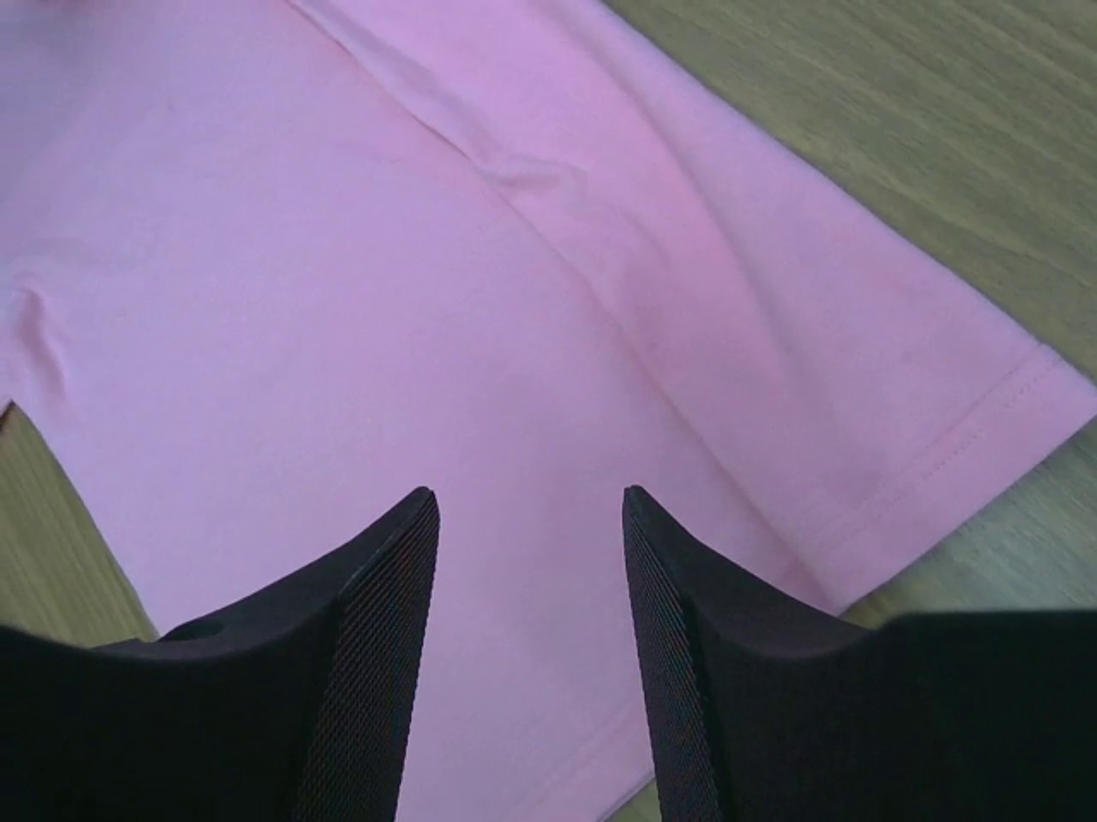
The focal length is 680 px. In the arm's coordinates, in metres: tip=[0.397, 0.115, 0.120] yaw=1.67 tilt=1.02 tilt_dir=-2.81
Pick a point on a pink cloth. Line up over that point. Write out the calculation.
Pink cloth: at (340, 256)
Going straight down, the gripper lands at: (638, 497)
Gap right in the image ≈ -0.133 m
Gap up in the image ≈ 0.108 m
Image right, in the arm's axes = (cos(yaw), sin(yaw)) = (cos(1.67), sin(1.67)) = (-0.099, 0.995)
Image up, in the arm's axes = (-sin(yaw), cos(yaw)) = (-0.995, -0.099)
Move = gap right * image right + gap up * image up = -0.133 * (-0.099, 0.995) + 0.108 * (-0.995, -0.099) = (-0.094, -0.143) m
Goal = tip + move = (0.397, 0.115) + (-0.094, -0.143) = (0.303, -0.028) m
Length of the move = sqrt((-0.094)^2 + (-0.143)^2) = 0.171 m
Already lined up (within 0.02 m)? 0.171 >= 0.02, so no
